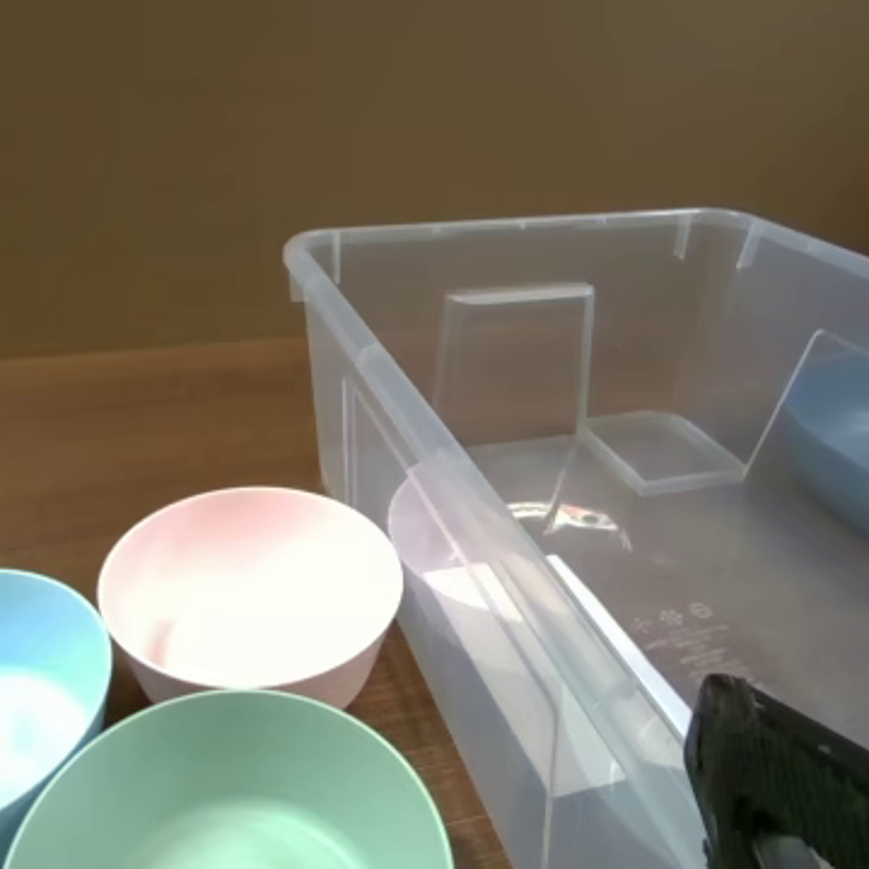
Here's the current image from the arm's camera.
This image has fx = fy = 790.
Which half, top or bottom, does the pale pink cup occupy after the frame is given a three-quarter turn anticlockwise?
top
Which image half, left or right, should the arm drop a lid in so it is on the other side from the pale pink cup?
right
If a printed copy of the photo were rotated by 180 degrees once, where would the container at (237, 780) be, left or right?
right
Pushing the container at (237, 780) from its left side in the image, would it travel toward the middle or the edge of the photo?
the middle
